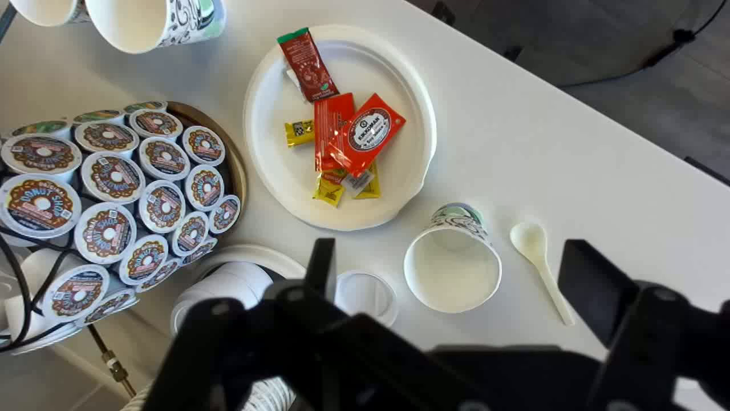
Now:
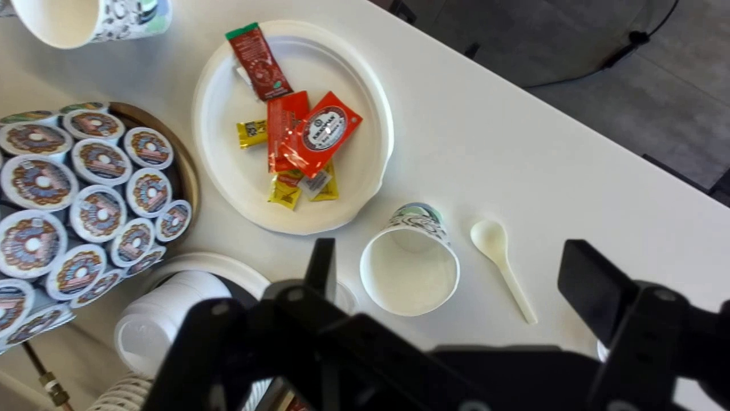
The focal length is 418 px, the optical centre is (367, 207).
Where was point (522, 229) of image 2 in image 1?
[561, 230]
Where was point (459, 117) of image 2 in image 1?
[501, 120]
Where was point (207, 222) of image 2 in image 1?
[255, 216]
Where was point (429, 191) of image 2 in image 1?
[469, 192]
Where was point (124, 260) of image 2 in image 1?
[182, 249]
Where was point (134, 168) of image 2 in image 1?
[192, 164]
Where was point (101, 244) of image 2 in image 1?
[164, 235]
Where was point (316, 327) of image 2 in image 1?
on the gripper
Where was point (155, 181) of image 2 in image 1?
[210, 177]
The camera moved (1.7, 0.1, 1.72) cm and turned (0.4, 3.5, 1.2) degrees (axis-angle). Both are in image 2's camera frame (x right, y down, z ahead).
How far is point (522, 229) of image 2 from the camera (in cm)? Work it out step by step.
In image 1: (561, 230)
Lens distortion: small
Corrected for the turn = (561, 230) rotated by (-0.4, -3.5, -1.2) degrees = (531, 229)
Parallax in x = 531 − 522 = 9 px, too small to triangulate
Estimated depth ≈ 44.8 cm
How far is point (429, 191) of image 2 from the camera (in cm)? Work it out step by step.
In image 1: (469, 192)
Lens distortion: small
Corrected for the turn = (469, 192) rotated by (-0.4, -3.5, -1.2) degrees = (442, 193)
Parallax in x = 442 − 429 = 13 px
Pixels from centre = 442 − 367 = 75 px
Depth = (focal length × move right − pixels from centre × move ahead) / parallax = (418 × 1.7 − 75 × 1.72) / 13 = (710.6 − 129) / 13 = 581.6 / 13 = 44.7 cm
